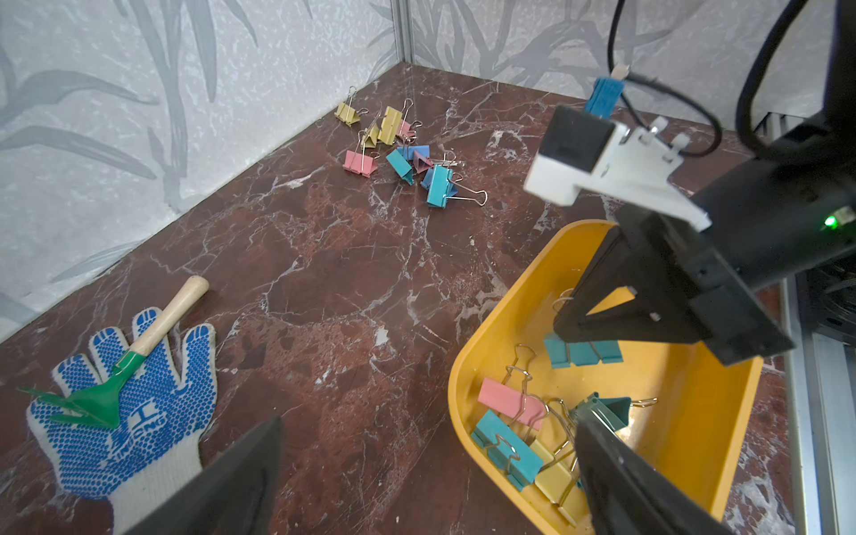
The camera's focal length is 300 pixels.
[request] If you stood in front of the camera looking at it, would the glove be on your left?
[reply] No.
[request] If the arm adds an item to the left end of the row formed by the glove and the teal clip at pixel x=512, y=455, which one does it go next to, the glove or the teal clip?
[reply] The glove.
